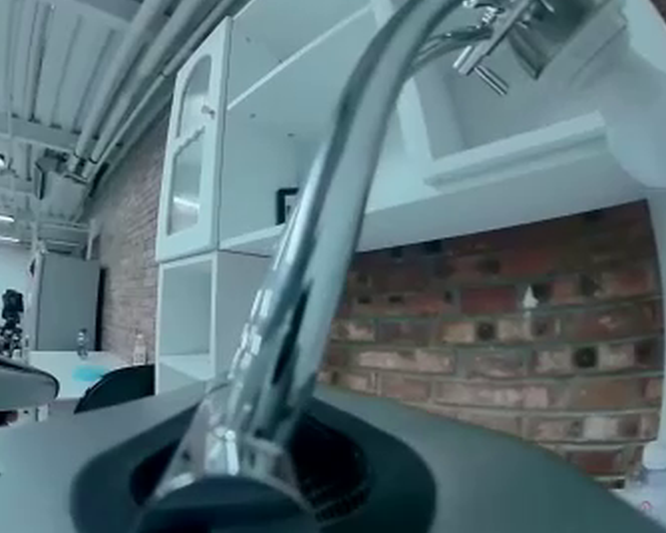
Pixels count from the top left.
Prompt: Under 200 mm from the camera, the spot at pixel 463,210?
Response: No.

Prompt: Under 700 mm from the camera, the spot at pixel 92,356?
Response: No.

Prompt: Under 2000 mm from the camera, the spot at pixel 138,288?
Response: Yes.

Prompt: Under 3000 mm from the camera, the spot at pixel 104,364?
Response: Yes.

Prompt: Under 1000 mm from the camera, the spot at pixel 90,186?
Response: No.

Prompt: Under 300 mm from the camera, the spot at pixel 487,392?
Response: No.

